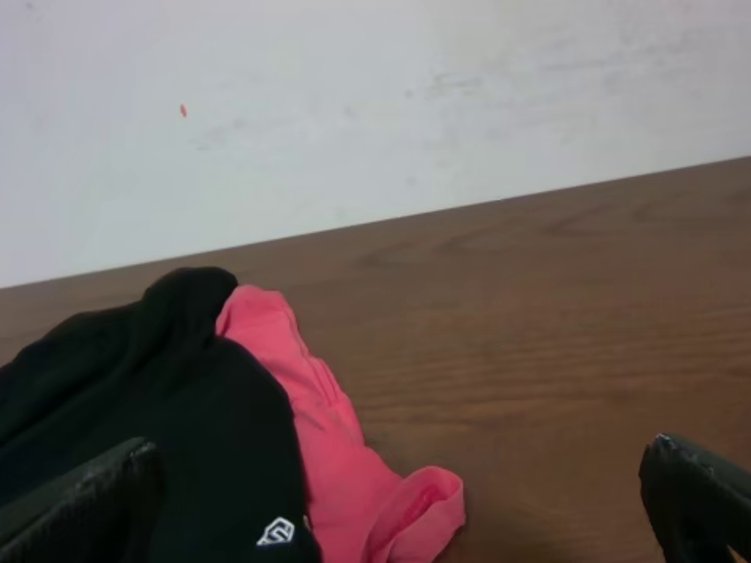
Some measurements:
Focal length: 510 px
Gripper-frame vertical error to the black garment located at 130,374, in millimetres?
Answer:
The TCP, moving up or down in the gripper's own frame to center on the black garment located at 130,374, needs to go 173 millimetres down.
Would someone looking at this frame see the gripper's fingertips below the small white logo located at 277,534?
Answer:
No.
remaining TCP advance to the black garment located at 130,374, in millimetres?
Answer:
The black garment located at 130,374 is 260 millimetres ahead.
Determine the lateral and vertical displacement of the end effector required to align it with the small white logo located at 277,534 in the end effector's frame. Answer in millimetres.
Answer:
Shift 63 millimetres to the left and 155 millimetres down.
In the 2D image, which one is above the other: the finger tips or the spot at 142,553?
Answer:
In the 2D image, the finger tips are above the spot at 142,553.
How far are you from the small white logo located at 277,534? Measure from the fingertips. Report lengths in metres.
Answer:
That's about 0.197 metres.
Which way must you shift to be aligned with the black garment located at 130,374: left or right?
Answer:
Pretty sure it's left.
